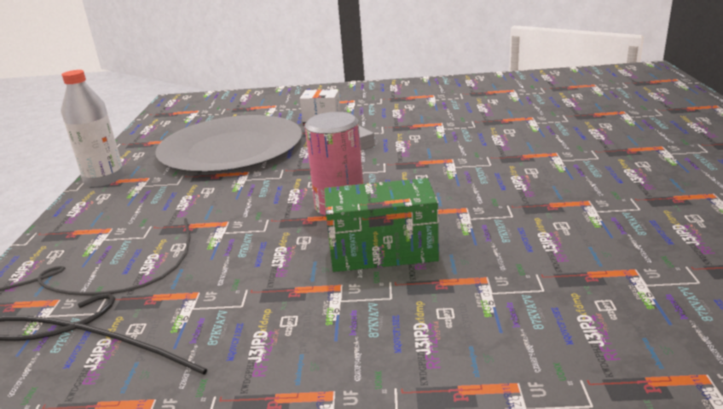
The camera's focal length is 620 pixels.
Estimate depth: the plate at [228, 142]. Answer in meters. Roughly is fine. Answer: 1.04 metres
Which is nearer to the camera, would you say: the point at [332, 130] or the bottle at [89, 132]? Answer: The point at [332, 130]
Is distance camera to the point at [327, 146] smaller than 0.3 metres? Reply YES or NO. Answer: NO
Not the pixel distance, the real one: how far is the bottle at [89, 132] from the box at [382, 224] in meters? Roughly is fine. Answer: 0.49 metres
Does the gap between the lens and the box at [382, 224] exceed 1 metre? Reply YES or NO. Answer: NO
Quick one: the point at [241, 146] nearer the lens than the point at [682, 267]? Reply YES or NO. Answer: NO
